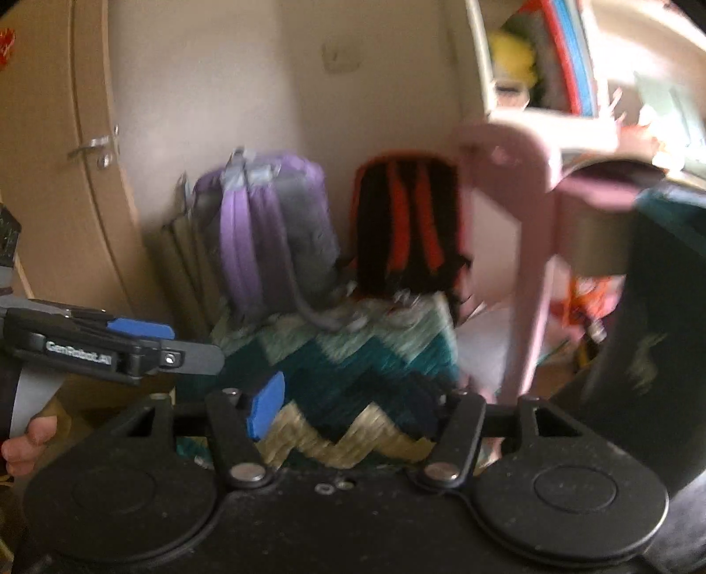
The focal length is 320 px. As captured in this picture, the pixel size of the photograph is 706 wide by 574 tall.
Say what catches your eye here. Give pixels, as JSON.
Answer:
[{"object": "door", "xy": [53, 154]}]

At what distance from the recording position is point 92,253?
80.4 cm

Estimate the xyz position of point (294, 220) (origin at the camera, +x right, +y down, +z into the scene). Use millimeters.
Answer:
(-106, -164, 663)

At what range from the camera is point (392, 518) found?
45mm

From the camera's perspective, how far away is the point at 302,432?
531 mm

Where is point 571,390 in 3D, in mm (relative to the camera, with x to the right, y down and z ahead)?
(328, 133, 381)

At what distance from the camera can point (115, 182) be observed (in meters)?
0.734

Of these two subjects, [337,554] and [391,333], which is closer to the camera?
[337,554]

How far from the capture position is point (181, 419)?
78 millimetres

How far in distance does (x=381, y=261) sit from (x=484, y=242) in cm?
28.4

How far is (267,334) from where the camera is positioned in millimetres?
777

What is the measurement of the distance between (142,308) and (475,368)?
39.21 inches

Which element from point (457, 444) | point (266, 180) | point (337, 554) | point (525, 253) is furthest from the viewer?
point (266, 180)

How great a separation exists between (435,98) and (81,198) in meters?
1.032

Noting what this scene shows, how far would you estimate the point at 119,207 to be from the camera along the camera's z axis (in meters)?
0.769

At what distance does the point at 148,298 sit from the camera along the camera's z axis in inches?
36.28

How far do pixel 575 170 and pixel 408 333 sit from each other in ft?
1.564

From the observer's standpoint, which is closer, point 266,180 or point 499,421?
point 499,421
